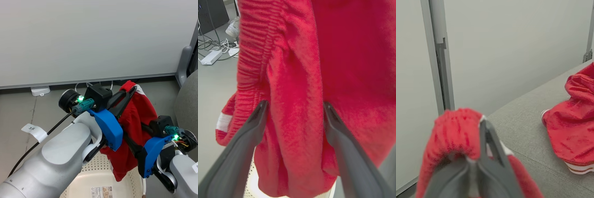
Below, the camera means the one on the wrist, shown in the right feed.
[INFO] the spot at pixel (555, 55) depth (from camera): 1323 millimeters
[INFO] the spot at pixel (577, 7) camera depth: 1348 millimeters
[INFO] point-to-point distance the spot at pixel (484, 53)–the spot at pixel (577, 184): 601 millimeters
[INFO] distance from camera to the spot at pixel (484, 53): 914 millimeters
[INFO] the spot at pixel (560, 89) or the spot at pixel (567, 66) farther away: the spot at pixel (567, 66)
[INFO] distance between the spot at pixel (560, 89) and the spot at pixel (413, 45): 425 millimeters
[INFO] Euclidean the spot at pixel (567, 66)–the spot at pixel (555, 55): 177 millimeters
[INFO] the spot at pixel (577, 184) depth from viewpoint: 430 millimeters
